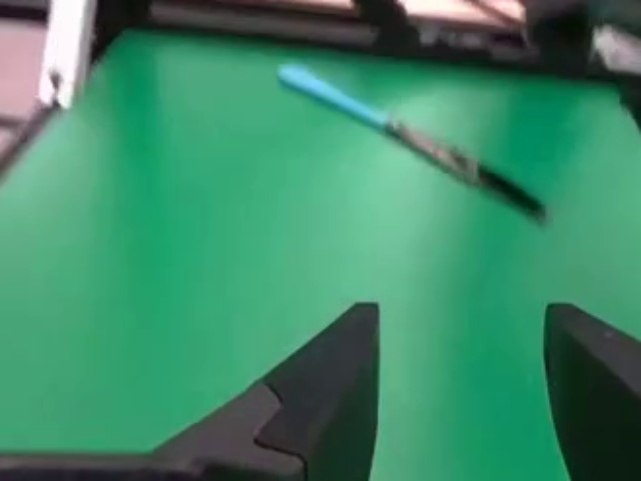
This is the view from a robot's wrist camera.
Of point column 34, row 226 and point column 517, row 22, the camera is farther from point column 517, row 22.
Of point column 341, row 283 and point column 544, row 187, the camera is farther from point column 544, row 187.
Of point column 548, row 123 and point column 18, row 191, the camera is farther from point column 548, row 123.
